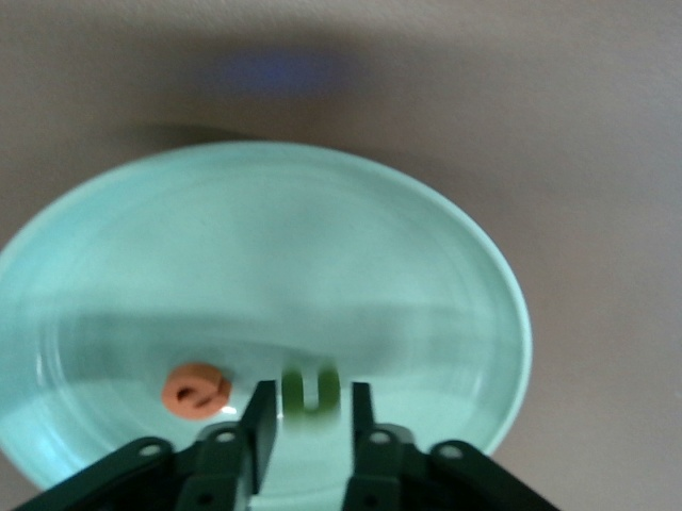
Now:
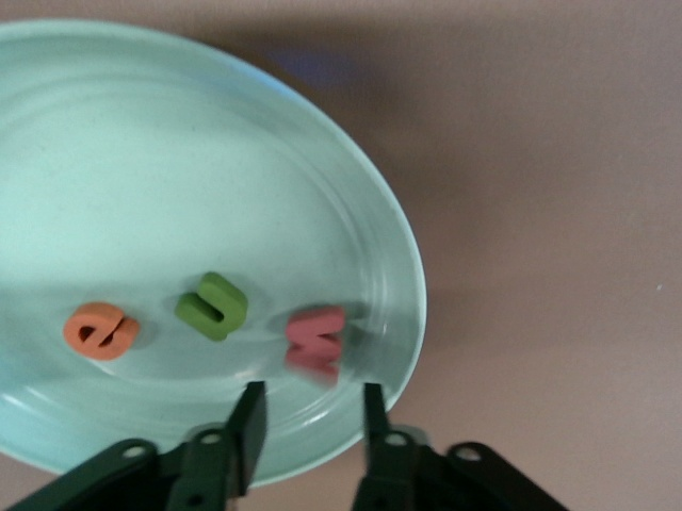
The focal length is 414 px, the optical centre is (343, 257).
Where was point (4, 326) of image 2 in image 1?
[100, 378]
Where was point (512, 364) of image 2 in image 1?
[546, 446]
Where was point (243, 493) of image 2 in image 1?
on the gripper
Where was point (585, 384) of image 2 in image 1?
[600, 467]
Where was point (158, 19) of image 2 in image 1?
[350, 132]
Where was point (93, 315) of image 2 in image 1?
[197, 378]
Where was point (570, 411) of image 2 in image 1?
[582, 489]
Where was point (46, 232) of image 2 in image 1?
[175, 296]
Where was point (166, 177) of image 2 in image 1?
[311, 263]
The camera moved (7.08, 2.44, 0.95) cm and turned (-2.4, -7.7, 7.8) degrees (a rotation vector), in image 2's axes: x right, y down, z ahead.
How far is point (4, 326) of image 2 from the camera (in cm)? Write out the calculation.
Same point in image 1: (100, 378)
Lens distortion: small
Corrected for the turn = (100, 378) rotated by (2.4, 7.7, -7.8) degrees = (188, 378)
Parallax in x = 188 - 4 = 184 px
Pixels from centre = 188 - 343 = -155 px
Depth = (focal length × move right - pixels from centre × move ahead) / parallax = (414 × 7.08 - (-155) × 0.95) / 184 = (2931.12 - (-147.25)) / 184 = 3078.37 / 184 = 16.7 cm
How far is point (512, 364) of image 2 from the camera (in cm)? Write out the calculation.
Same point in image 1: (546, 446)
Lens distortion: small
Corrected for the turn = (546, 446) rotated by (2.4, 7.7, -7.8) degrees = (641, 405)
Parallax in x = 641 - 512 = 129 px
Pixels from centre = 641 - 343 = 298 px
Depth = (focal length × move right - pixels from centre × move ahead) / parallax = (414 × 7.08 - 298 × 0.95) / 129 = (2931.12 - 283.1) / 129 = 2648.02 / 129 = 20.5 cm
